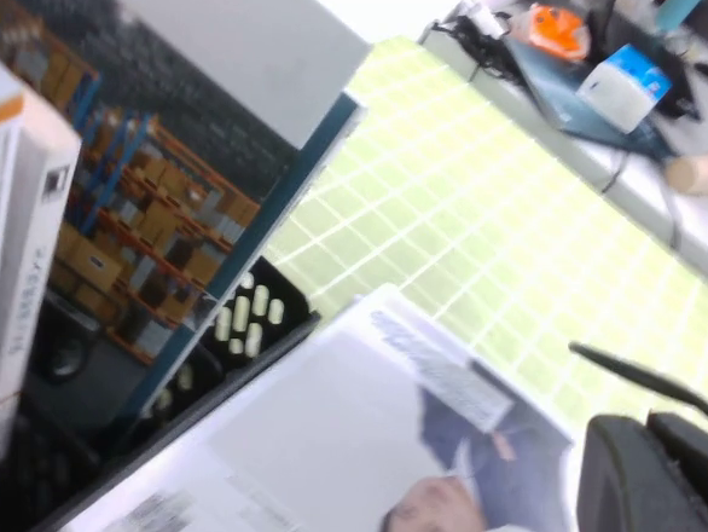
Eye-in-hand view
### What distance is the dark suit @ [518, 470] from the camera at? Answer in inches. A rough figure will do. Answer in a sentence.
Relative to the camera, the dark suit @ [518, 470] sits at a depth of 18 in.

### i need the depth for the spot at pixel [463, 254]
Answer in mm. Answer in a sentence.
Looking through the camera, the spot at pixel [463, 254] is about 729 mm away.

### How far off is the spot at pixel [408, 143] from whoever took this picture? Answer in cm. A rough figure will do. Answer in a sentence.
The camera is separated from the spot at pixel [408, 143] by 84 cm.

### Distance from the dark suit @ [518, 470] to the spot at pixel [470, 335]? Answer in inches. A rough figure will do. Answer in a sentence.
The distance of the spot at pixel [470, 335] from the dark suit @ [518, 470] is about 8 in.

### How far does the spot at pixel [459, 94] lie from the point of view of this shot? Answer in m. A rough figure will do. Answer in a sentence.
The estimated depth of the spot at pixel [459, 94] from the camera is 0.99 m.

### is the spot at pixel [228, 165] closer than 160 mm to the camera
no

